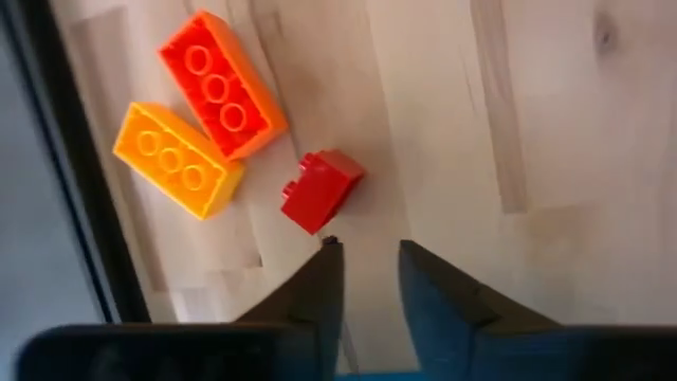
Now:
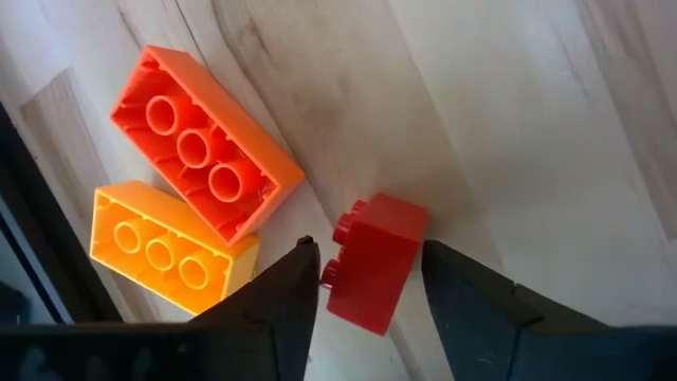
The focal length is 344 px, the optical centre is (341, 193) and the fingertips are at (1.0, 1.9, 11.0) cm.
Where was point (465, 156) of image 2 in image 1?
[398, 137]
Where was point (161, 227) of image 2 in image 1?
[177, 139]
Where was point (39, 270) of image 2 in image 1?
[61, 151]
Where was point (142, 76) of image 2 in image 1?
[190, 29]
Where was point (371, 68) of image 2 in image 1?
[349, 61]
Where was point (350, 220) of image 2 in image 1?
[314, 155]
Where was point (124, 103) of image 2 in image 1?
[172, 45]
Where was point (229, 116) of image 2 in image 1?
[247, 72]
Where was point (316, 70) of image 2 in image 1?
[313, 53]
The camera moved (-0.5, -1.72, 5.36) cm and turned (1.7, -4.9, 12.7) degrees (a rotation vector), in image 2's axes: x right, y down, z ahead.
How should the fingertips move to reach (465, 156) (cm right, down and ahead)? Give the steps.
In image 1: (398, 137)
Lens distortion: small
Without the rotation = (398, 137) rotated by (-1.7, 4.9, -12.7) degrees = (415, 132)
Parallax in x = 415 - 465 = -50 px
Pixels from centre = 415 - 341 = 74 px
Depth = (focal length * move right - pixels from centre * move ahead) / parallax = (344 * (-0.5) - 74 * 5.36) / (-50) = (-172 - 396.64) / (-50) = -568.64 / (-50) = 11.4 cm
Right of the camera = (x - centre x) * depth / focal length = (465 - 341) * 11.4 / 344 = 4.1 cm
Down from the camera = (y - centre y) * depth / focal length = (156 - 193) * 11.4 / 344 = -1.2 cm
Offset = (right, down, depth) - fingertips = (4.1, -1.2, 11.4) - (1.0, 1.9, 11.0) = (3.1, -3.1, 0.4) cm
Between the fingers? no
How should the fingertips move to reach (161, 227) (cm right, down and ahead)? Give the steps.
In image 1: (177, 139)
Lens distortion: small
Without the rotation = (177, 139) rotated by (-1.7, 4.9, -12.7) degrees = (206, 184)
Parallax in x = 206 - 161 = 45 px
Pixels from centre = 206 - 341 = -135 px
Depth = (focal length * move right - pixels from centre * move ahead) / parallax = (344 * (-0.5) - (-135) * 5.36) / 45 = (-172 - (-723.6)) / 45 = 551.6 / 45 = 12.3 cm
Right of the camera = (x - centre x) * depth / focal length = (161 - 341) * 12.3 / 344 = -6.4 cm
Down from the camera = (y - centre y) * depth / focal length = (227 - 193) * 12.3 / 344 = 1.2 cm
Offset = (right, down, depth) - fingertips = (-6.4, 1.2, 12.3) - (1.0, 1.9, 11.0) = (-7.4, -0.7, 1.3) cm
Between the fingers? no
